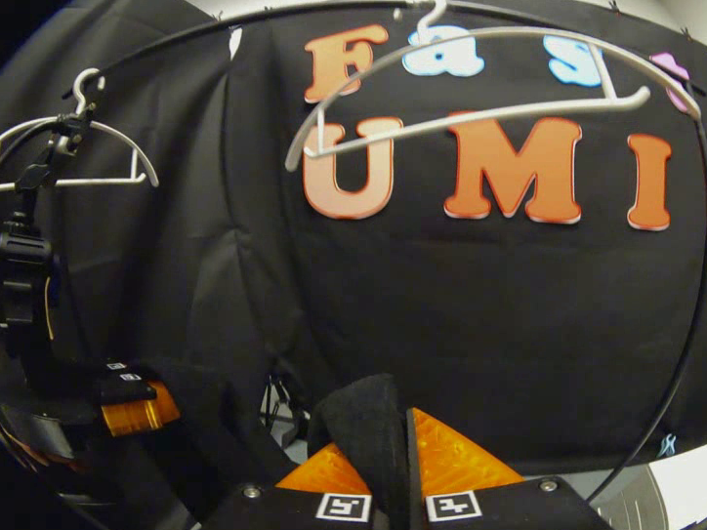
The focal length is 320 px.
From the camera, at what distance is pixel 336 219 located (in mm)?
936

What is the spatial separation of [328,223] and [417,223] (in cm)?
27.6

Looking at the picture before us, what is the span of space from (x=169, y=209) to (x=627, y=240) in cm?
143.0

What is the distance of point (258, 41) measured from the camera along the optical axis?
2.819ft

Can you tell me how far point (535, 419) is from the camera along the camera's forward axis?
2.636 ft

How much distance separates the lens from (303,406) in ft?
3.452

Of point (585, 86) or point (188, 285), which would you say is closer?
point (585, 86)

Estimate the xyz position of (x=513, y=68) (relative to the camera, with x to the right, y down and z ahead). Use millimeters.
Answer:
(444, -662, 651)

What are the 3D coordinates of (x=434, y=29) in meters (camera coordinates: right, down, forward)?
(0.219, -0.841, 0.684)

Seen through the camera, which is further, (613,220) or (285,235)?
(285,235)

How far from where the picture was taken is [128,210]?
85.2 centimetres

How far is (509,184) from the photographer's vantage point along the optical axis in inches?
29.20

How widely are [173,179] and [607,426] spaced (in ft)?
6.041

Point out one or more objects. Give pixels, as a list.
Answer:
- bare white hanger [487,90]
- thin black rail [311,7]

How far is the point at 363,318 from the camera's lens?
948mm

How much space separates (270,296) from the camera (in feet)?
3.312

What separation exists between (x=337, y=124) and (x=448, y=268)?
1.950ft
